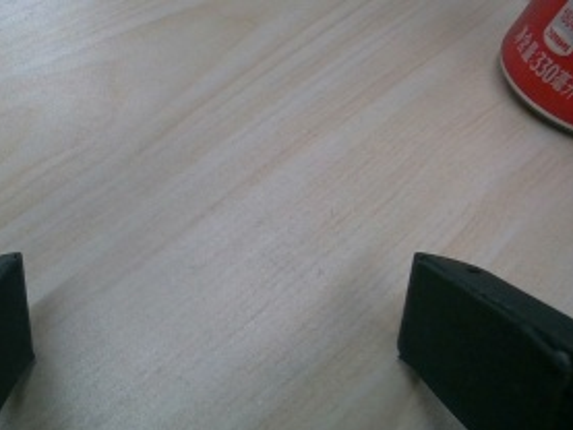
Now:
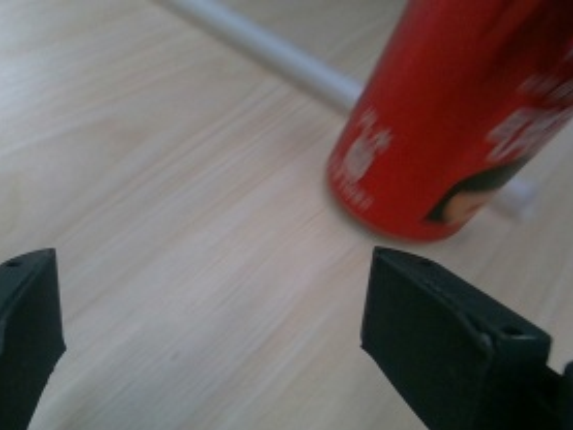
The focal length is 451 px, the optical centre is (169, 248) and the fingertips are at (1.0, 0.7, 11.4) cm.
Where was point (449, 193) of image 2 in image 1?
out of view
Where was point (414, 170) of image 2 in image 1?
out of view
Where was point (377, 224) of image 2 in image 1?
out of view
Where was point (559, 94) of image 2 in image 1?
out of view
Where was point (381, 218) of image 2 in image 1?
out of view
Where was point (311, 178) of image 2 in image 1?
[477, 66]
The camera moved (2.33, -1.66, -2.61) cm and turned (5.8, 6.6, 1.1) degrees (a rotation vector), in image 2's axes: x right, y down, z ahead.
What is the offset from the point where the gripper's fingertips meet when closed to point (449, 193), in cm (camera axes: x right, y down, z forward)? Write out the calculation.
Match in image 1: out of view, so can't triangulate
Estimated depth ≈ 15.3 cm
Right of the camera = (x - centre x) · depth / focal length = (449 - 169) · 15.3 / 451 = 9.5 cm
Down from the camera = (y - centre y) · depth / focal length = (193 - 248) · 15.3 / 451 = -1.9 cm
From the fingertips = (right, down, depth) - fingertips = (9.5, -1.9, 15.3) - (1.0, 0.7, 11.4) = (8.5, -2.6, 3.9) cm
Between the fingers? no
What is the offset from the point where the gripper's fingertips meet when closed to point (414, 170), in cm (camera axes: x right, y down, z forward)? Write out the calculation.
Match in image 1: out of view, so can't triangulate
Estimated depth ≈ 15.2 cm
Right of the camera = (x - centre x) · depth / focal length = (414 - 169) · 15.2 / 451 = 8.3 cm
Down from the camera = (y - centre y) · depth / focal length = (170 - 248) · 15.2 / 451 = -2.6 cm
From the fingertips = (right, down, depth) - fingertips = (8.3, -2.6, 15.2) - (1.0, 0.7, 11.4) = (7.3, -3.3, 3.8) cm
Between the fingers? no
